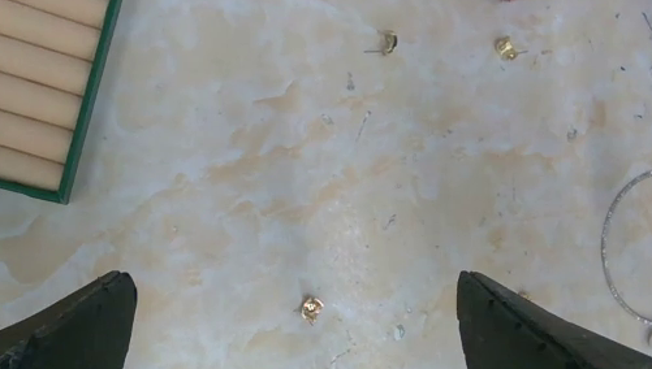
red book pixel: Can't see any red book.
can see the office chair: No.
depth at pixel (324, 111) (millimeters): 316
viewer distance to the small green-edged tray (millimeters): 260
pixel (108, 315) range from camera (millimeters): 125
